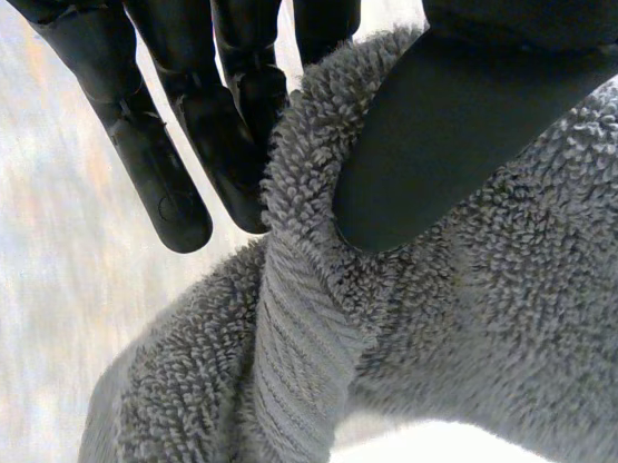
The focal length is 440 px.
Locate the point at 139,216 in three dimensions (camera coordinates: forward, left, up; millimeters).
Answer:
(548, 212, 19)

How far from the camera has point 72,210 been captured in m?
0.53

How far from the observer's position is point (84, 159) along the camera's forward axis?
1.780 feet

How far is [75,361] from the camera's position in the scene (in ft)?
1.69

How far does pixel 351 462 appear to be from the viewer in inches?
21.67

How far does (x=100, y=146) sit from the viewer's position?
1.798ft

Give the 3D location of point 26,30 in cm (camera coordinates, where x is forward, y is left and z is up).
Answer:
(54.6, 35.4, 25.2)

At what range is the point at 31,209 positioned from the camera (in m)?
0.53

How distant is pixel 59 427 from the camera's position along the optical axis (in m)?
0.50

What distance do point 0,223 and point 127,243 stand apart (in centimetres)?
14.6

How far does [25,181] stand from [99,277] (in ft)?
0.48

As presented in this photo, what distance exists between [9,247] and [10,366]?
139 millimetres

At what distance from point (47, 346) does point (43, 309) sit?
0.04 m

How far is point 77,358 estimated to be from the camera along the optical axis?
51.6cm

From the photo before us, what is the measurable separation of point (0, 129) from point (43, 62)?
99 millimetres

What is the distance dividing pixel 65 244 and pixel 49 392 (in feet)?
0.57

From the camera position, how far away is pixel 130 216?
1.790 ft

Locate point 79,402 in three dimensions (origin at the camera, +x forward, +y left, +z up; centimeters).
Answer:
(51.0, 27.1, -20.2)
